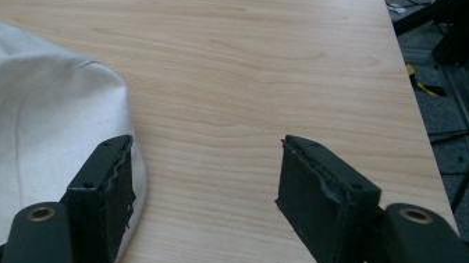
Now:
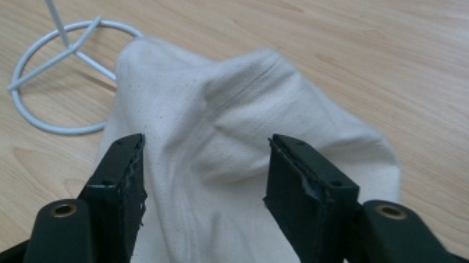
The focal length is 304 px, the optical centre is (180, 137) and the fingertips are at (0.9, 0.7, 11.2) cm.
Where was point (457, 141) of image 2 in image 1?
[219, 65]
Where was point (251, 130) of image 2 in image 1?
out of view
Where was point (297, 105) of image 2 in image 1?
out of view
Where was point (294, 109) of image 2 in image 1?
out of view
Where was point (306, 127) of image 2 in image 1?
out of view
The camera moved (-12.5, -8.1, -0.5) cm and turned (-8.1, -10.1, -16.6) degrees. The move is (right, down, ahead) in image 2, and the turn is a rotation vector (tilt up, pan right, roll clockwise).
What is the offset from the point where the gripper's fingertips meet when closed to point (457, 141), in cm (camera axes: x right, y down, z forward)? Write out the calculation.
Same point in image 1: (219, 65)
Lens distortion: small
With the camera's turn undone = (219, 65) rotated by (8.1, 10.1, 16.6) degrees = (305, 38)
Parallax in x = 305 - 457 = -152 px
Pixels from centre = 305 - 180 = 125 px
Depth = (focal length * move right - pixels from centre * move ahead) / parallax = (304 * (-12.5) - 125 * (-0.5)) / (-152) = (-3800 - (-62.5)) / (-152) = -3737.5 / (-152) = 24.6 cm
Right of the camera: about 22.7 cm
Down from the camera: about 0.3 cm
From the fingertips = (right, down, depth) - fingertips = (22.7, 0.3, 24.6) - (0.9, 0.7, 11.2) = (21.8, -0.4, 13.4) cm
If I closed now, would that point be between the fingertips? no
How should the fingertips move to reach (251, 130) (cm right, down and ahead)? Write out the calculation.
Same point in image 1: out of view, so can't triangulate
Estimated depth: about 15.4 cm
Right of the camera = (x - centre x) * depth / focal length = (251 - 180) * 15.4 / 304 = 3.6 cm
Down from the camera = (y - centre y) * depth / focal length = (130 - 137) * 15.4 / 304 = -0.4 cm
From the fingertips = (right, down, depth) - fingertips = (3.6, -0.4, 15.4) - (0.9, 0.7, 11.2) = (2.7, -1.1, 4.2) cm
If I closed now, would that point be between the fingertips? no
